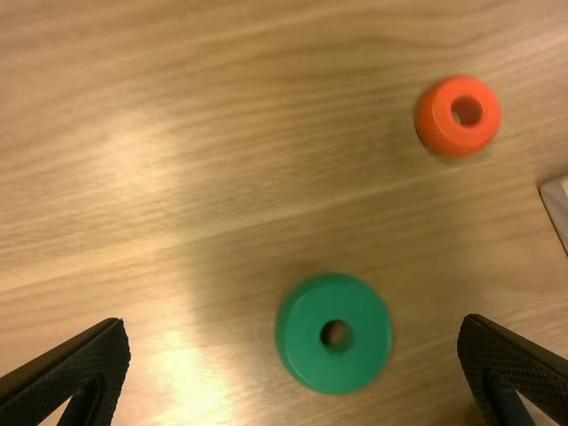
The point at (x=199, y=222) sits 185mm from the camera.
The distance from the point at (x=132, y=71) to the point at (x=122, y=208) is 76mm.
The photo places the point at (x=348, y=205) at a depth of 191mm.
